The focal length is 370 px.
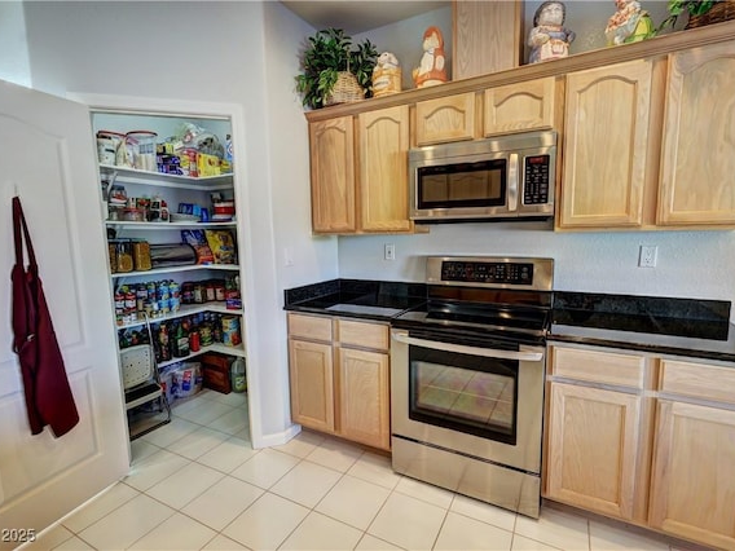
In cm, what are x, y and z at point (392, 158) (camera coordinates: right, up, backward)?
(16, 71, -222)

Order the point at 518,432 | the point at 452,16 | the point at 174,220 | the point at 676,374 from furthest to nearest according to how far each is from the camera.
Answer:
the point at 174,220
the point at 452,16
the point at 518,432
the point at 676,374

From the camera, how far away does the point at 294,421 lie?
8.24 feet

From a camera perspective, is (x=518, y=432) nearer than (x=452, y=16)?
Yes

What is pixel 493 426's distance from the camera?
1.79 metres

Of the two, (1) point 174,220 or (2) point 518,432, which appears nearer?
(2) point 518,432

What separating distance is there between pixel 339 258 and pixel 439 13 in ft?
5.78

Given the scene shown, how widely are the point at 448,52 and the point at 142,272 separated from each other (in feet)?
8.10

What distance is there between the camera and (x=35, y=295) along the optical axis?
1.70 m

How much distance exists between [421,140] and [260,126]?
96 centimetres

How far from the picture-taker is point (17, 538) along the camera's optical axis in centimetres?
167

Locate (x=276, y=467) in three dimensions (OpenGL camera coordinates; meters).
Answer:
(-0.55, -1.16, -2.22)

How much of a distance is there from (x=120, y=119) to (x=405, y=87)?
223 cm

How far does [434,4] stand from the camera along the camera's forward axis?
2.25 m

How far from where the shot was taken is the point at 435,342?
6.07ft

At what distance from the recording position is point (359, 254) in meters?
2.77

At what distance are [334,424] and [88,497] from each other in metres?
1.34

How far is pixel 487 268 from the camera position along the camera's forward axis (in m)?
2.19

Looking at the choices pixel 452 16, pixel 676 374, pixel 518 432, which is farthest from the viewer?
pixel 452 16

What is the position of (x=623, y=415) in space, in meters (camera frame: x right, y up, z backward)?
(1.09, -0.60, -1.53)

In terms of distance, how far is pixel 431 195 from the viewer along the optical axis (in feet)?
6.83

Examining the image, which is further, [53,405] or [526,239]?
[526,239]

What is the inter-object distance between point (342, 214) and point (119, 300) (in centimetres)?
166
